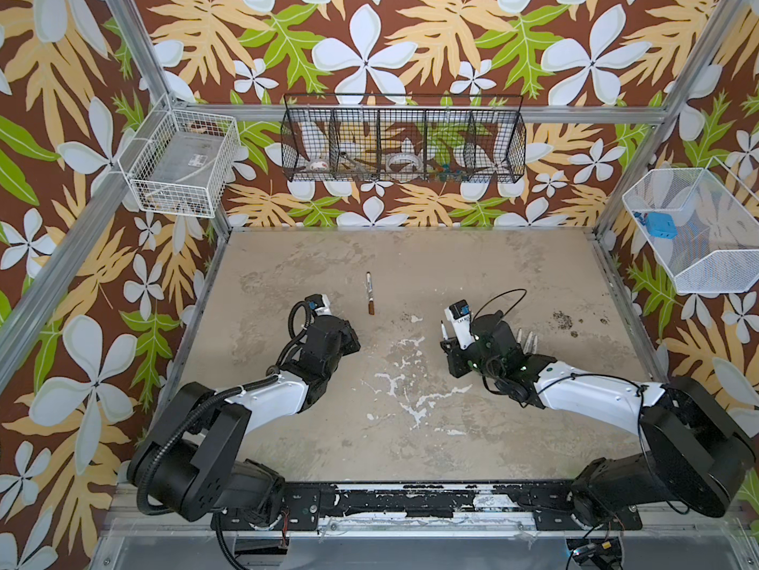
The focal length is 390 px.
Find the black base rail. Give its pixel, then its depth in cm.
(496, 506), 76.7 cm
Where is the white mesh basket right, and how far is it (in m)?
(725, 241), 0.787 m
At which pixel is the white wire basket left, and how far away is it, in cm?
(182, 164), 86.9 cm
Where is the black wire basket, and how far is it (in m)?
(380, 137), 0.983 m
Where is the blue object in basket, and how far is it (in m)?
(660, 224), 0.873 m
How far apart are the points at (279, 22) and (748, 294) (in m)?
1.059
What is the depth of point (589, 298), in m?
1.069
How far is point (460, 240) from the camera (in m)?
1.215
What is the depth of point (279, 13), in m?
0.794
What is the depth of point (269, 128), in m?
0.988
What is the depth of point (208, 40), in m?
0.832
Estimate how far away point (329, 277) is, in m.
1.114
